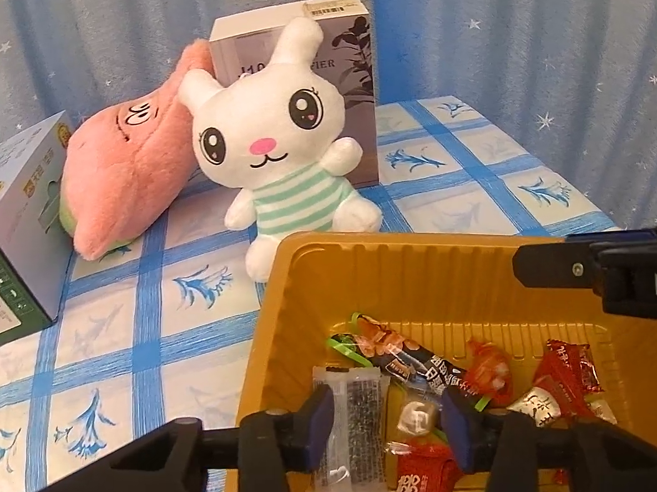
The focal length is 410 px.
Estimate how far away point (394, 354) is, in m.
0.26
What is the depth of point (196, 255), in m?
0.36
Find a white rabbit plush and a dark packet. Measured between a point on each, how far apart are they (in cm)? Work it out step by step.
White rabbit plush: pixel (264, 134), depth ~ 26.5 cm
Dark packet: pixel (400, 357), depth ~ 25.6 cm
Offset in the image plane ~ 17.8 cm
Depth offset = 26.5 - 25.6 = 0.9 cm
Distance = sqrt(offset in the image plane**2 + depth offset**2) = sqrt(17.8**2 + 0.9**2) = 17.8 cm
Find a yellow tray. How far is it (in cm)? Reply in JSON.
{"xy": [437, 289], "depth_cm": 28.1}
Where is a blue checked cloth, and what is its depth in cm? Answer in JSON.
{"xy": [150, 339], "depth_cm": 29.9}
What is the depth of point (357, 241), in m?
0.27
